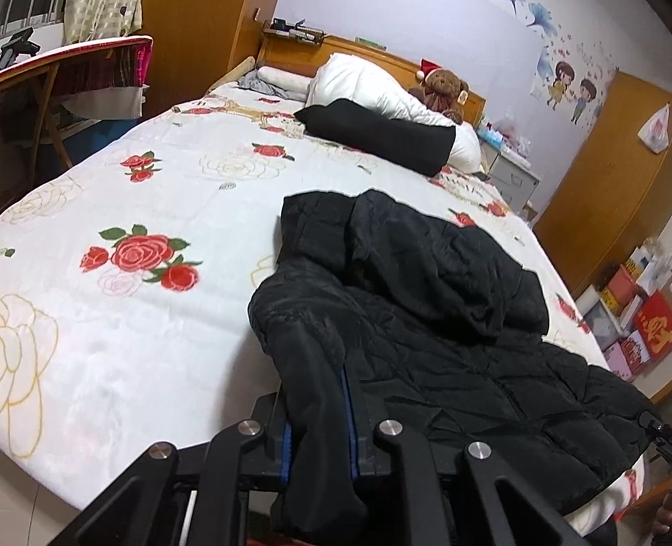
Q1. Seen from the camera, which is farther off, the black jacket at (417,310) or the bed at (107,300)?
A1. black jacket

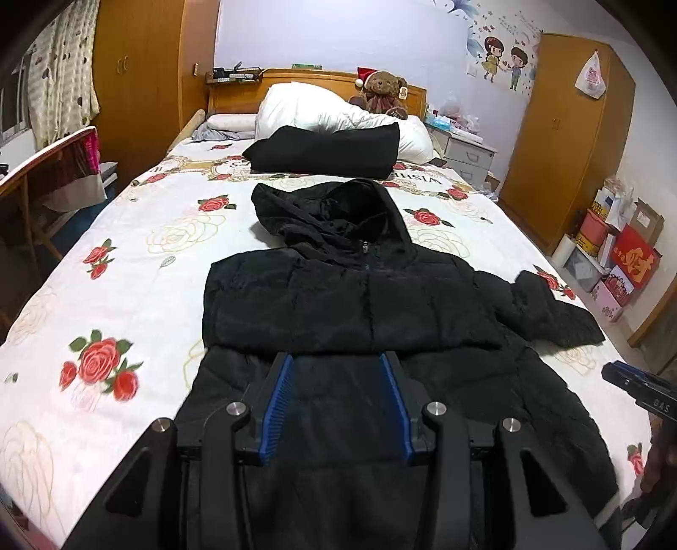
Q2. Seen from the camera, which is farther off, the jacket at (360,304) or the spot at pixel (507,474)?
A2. jacket at (360,304)

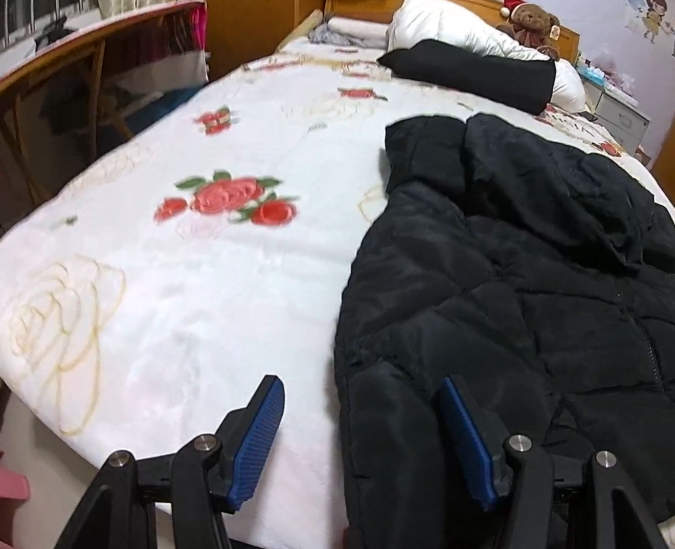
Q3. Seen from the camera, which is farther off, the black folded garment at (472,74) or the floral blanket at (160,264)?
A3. black folded garment

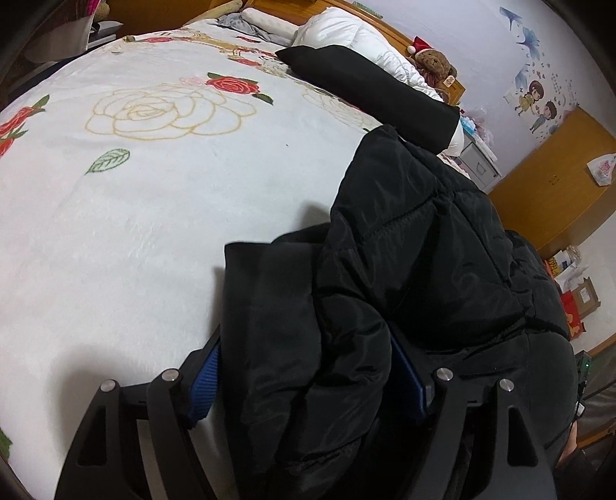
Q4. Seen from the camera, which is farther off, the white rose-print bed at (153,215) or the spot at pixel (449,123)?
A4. spot at pixel (449,123)

